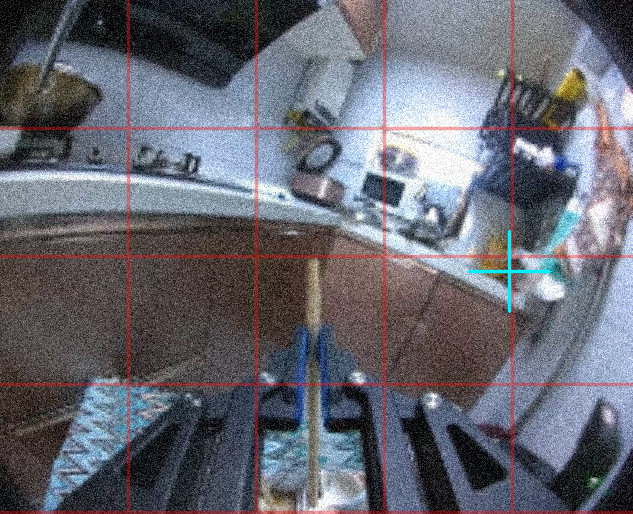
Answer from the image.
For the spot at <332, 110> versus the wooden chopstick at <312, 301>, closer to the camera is the wooden chopstick at <312, 301>.
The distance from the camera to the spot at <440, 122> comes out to one hundred twenty-one centimetres.
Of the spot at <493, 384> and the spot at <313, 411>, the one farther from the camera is the spot at <493, 384>.
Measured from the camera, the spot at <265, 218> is fifty-five centimetres away.
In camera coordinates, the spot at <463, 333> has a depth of eighty centimetres.
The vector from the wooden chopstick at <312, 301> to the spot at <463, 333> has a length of ninety-three centimetres.
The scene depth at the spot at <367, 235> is ninety-three centimetres.
